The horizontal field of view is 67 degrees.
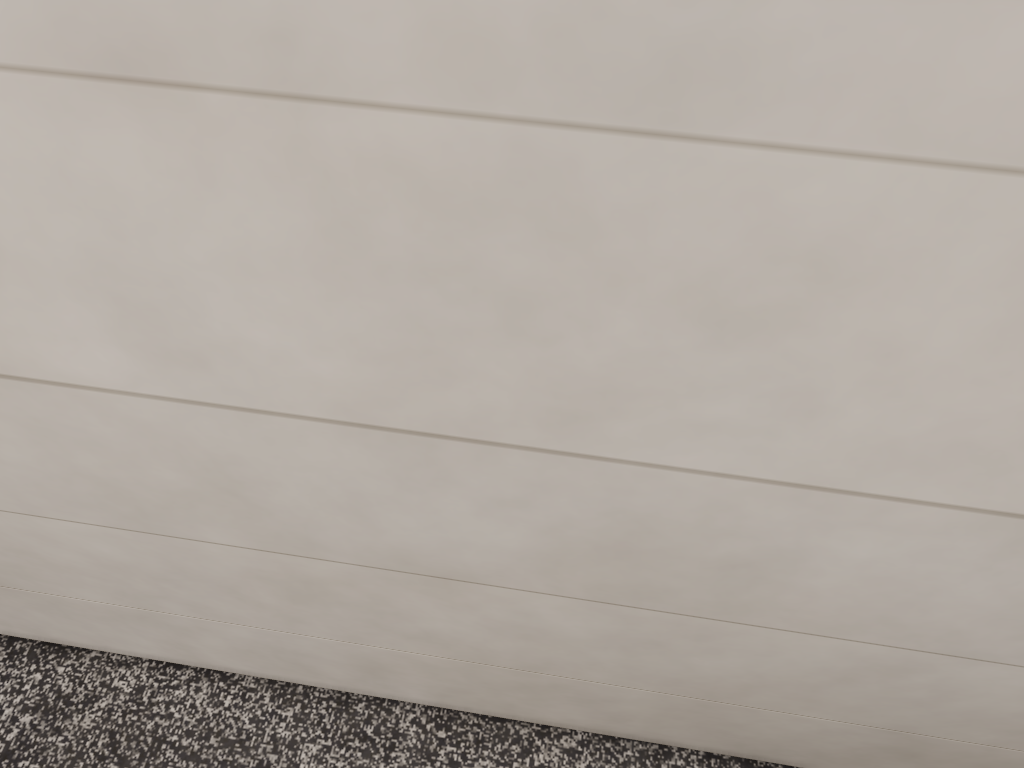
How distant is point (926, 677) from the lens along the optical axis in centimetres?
88.0

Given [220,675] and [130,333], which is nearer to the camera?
[130,333]

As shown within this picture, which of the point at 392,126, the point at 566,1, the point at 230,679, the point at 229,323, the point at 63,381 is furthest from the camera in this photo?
the point at 230,679

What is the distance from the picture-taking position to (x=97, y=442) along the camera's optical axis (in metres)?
0.72

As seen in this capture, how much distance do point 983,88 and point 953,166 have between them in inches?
1.57

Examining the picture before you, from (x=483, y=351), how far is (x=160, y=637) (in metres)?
1.02

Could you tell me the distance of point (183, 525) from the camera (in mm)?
856

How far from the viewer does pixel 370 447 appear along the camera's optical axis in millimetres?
652

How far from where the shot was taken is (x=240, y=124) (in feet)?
1.31

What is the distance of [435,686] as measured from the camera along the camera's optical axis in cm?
124.4

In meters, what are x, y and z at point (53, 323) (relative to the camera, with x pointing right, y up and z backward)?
(-0.339, 0.045, -0.575)

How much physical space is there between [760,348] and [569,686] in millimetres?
800

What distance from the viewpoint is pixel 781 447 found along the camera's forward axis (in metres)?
0.56

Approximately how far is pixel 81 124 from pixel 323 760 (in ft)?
3.86

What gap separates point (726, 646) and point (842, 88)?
2.353ft

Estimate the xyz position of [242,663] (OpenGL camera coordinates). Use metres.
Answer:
(-0.456, -0.473, -1.318)

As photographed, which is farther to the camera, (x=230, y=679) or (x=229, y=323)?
(x=230, y=679)

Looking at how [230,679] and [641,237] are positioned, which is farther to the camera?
[230,679]

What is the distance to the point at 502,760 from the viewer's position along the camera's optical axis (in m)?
1.30

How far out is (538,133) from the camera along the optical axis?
37.7 cm

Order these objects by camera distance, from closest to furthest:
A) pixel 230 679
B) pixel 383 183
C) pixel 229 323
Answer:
pixel 383 183, pixel 229 323, pixel 230 679

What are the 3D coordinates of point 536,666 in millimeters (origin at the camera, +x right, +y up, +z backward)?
(34, -390, -1074)

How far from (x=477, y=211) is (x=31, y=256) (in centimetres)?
31.3
